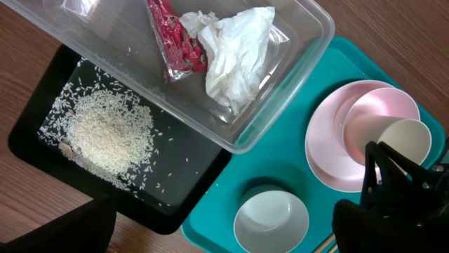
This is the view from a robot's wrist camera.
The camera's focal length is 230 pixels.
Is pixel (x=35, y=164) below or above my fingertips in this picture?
above
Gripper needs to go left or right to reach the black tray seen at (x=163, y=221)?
left
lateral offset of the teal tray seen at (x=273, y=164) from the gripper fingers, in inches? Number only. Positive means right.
3
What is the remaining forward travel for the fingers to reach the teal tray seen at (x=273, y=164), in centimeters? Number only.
25
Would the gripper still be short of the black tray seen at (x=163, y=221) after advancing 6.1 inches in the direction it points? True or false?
true
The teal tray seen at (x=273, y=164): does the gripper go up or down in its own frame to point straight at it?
down
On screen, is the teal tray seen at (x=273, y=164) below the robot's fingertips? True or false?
false
